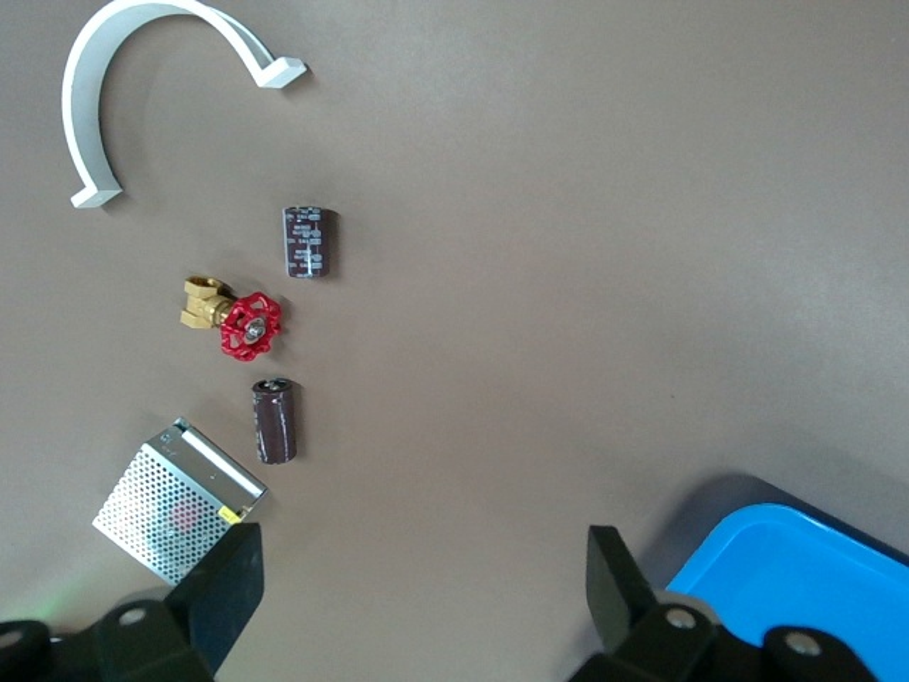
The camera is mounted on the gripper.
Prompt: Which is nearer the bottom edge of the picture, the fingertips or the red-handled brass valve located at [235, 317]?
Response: the fingertips

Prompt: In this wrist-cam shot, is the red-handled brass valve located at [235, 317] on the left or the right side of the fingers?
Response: left

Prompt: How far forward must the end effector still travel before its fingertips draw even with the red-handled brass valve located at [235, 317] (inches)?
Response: 8.7

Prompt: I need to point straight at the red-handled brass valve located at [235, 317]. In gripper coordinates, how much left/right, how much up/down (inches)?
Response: 5.7 left, then 2.5 up

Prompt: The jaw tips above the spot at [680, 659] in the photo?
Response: yes

